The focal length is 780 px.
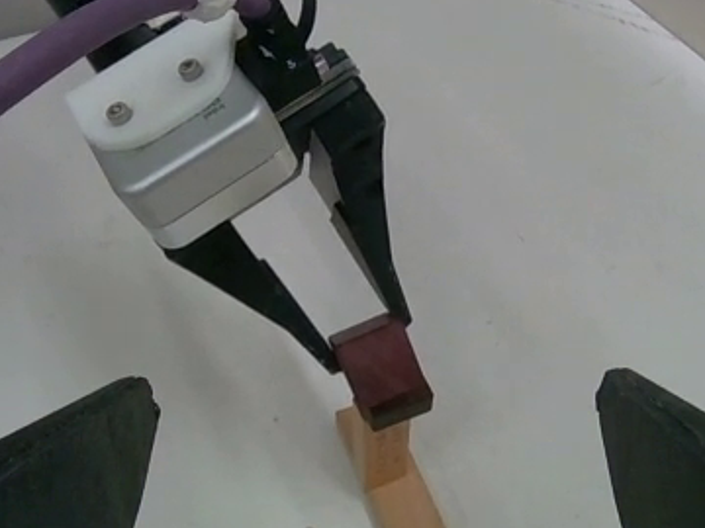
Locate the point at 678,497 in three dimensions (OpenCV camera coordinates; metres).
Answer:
(0.045, 0.032, 0.103)

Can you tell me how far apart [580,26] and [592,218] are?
0.25 meters

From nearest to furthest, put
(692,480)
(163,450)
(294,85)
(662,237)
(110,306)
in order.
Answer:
(692,480), (294,85), (163,450), (110,306), (662,237)

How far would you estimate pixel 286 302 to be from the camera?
295 millimetres

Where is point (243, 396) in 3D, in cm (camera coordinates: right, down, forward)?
(-6.3, 7.8, 45.8)

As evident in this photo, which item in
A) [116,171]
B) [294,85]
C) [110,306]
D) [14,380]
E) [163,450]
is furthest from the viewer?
[110,306]

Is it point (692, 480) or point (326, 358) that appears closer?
point (692, 480)

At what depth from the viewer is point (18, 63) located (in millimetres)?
138

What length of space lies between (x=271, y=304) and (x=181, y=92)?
0.375 feet

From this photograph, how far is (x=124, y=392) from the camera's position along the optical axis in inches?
5.39

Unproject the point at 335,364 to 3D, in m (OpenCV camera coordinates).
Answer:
(-0.007, 0.042, 0.322)

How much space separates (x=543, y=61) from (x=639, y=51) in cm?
9.1

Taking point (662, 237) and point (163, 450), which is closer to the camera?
point (163, 450)

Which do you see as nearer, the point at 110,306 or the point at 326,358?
the point at 326,358

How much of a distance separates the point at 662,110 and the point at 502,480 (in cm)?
37.0

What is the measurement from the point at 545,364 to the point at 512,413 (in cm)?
4.2

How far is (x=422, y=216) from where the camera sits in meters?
0.55

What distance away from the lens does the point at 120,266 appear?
52.6 cm

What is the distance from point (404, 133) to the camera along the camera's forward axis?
0.61 meters

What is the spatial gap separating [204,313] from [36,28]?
458 mm

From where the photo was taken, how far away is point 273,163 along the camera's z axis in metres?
0.20

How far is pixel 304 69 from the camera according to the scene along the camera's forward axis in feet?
0.81

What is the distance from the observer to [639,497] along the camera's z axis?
12.2 cm
